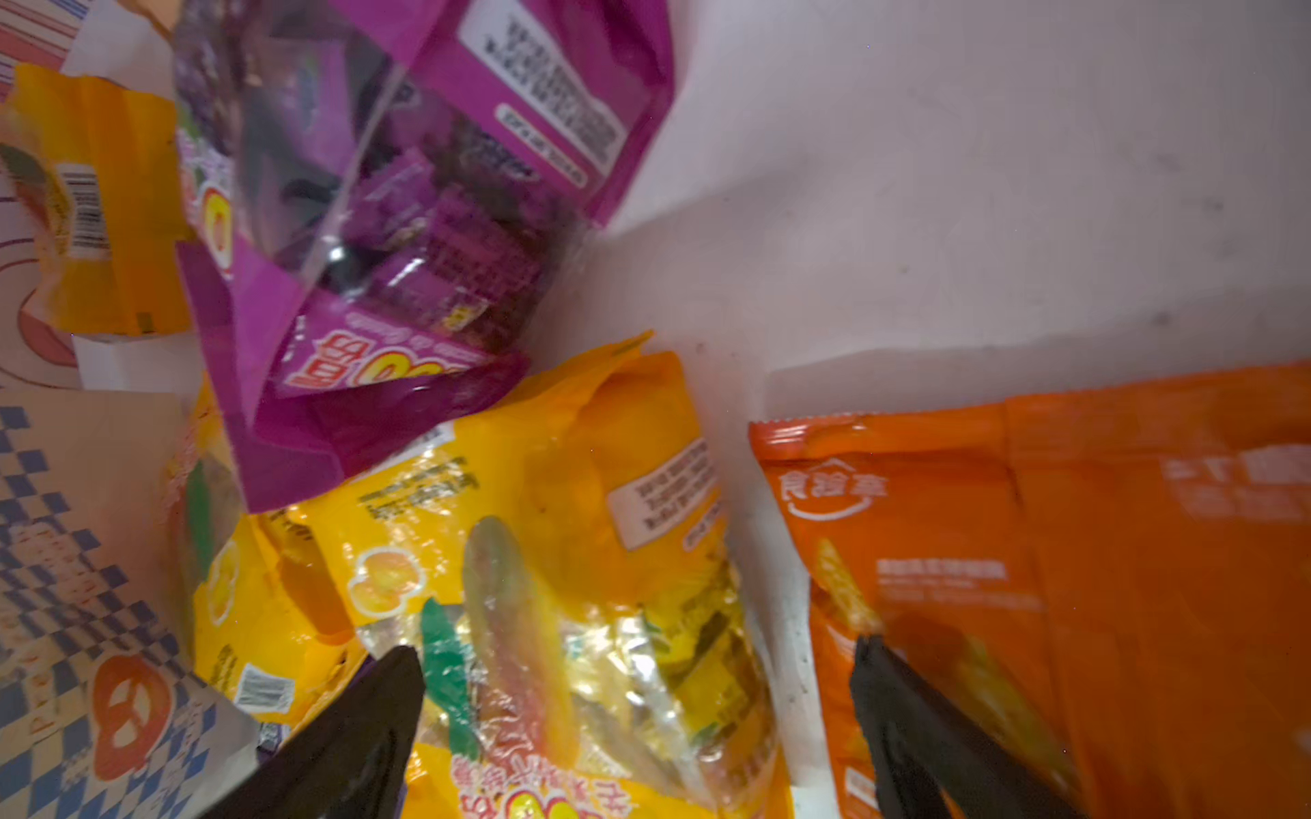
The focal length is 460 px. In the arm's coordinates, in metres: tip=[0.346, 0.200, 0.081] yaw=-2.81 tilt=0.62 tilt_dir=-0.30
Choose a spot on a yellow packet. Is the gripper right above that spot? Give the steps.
Yellow packet: at (89, 155)
Spot straight below the gripper: (654, 633)
Error right in the picture ≈ -0.341 m
Error up in the picture ≈ 0.161 m
Picture right, in the arm's axes = (cos(yaw), sin(yaw)) = (cos(-2.81), sin(-2.81)) = (-0.946, -0.326)
Picture up, in the arm's axes = (-sin(yaw), cos(yaw)) = (0.326, -0.946)
Move = error right × picture right + error up × picture up = -0.341 × (-0.946, -0.326) + 0.161 × (0.326, -0.946) = (0.375, -0.041) m
Goal = tip + move = (0.346, 0.200) + (0.375, -0.041) = (0.721, 0.159) m
Distance to move = √(0.375² + (-0.041)²) = 0.377 m
Lined up (within 0.02 m)? 0.377 ≥ 0.02, so no
